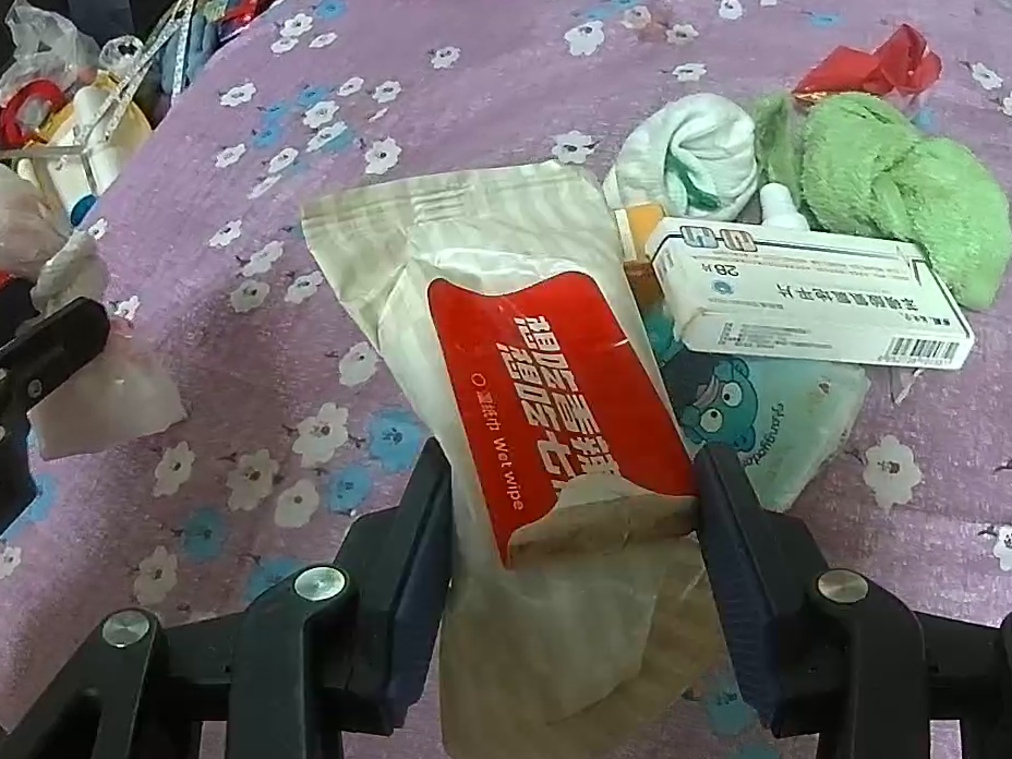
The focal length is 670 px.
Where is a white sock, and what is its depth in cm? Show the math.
Position in the image: (690, 163)
Edge pixels: (619, 148), (757, 160)
Size in the image = sqrt((757 - 619)^2 + (160 - 148)^2) = 139 px
Real size: about 5.8 cm
Distance = focal length * real size / size in the image = 670 * 5.8 / 139 = 28.0 cm
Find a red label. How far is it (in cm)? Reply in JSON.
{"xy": [543, 359], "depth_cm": 12.0}
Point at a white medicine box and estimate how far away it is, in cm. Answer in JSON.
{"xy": [810, 299], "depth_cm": 19.8}
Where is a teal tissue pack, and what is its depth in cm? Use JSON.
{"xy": [761, 402], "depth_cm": 20.2}
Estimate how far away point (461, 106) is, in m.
0.36
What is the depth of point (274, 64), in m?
0.43
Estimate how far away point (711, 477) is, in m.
0.10
